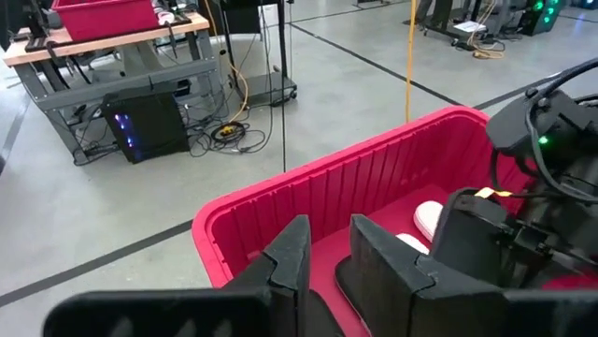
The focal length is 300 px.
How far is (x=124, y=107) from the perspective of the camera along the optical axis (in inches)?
83.30

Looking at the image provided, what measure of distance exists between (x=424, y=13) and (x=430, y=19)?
0.246m

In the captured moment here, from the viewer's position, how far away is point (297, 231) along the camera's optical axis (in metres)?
0.088

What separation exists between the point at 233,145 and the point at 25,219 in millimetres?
1443

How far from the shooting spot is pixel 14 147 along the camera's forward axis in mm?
2612

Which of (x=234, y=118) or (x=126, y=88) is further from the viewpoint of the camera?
(x=234, y=118)

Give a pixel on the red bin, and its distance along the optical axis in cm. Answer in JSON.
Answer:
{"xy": [308, 188], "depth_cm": 48.7}

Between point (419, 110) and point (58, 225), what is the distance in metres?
2.879

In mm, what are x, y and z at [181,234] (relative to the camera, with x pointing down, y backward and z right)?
(373, -1791, -712)

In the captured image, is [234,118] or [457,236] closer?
[457,236]

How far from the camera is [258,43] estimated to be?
3412 millimetres

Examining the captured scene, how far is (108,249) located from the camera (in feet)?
5.684

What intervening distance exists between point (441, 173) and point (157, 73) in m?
2.183

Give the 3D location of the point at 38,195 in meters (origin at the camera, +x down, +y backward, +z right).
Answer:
(0.168, -2.131, -1.874)

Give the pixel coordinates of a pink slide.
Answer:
(432,217)

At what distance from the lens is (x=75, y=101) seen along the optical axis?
7.029 ft

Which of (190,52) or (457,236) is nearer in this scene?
(457,236)

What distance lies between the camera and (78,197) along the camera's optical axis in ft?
6.837

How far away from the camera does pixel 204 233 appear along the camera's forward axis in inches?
15.33
